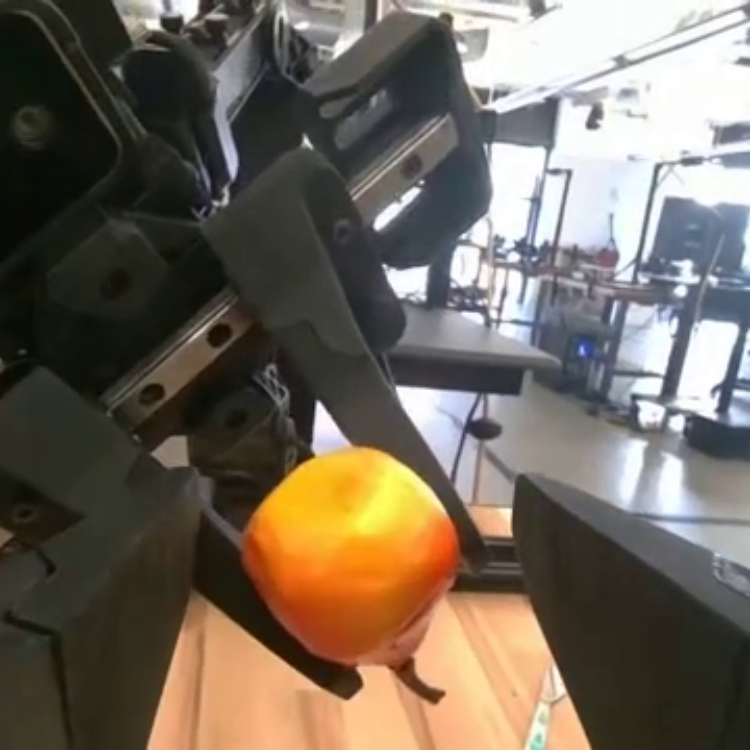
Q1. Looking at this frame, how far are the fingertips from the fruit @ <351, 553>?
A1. 1.8 cm

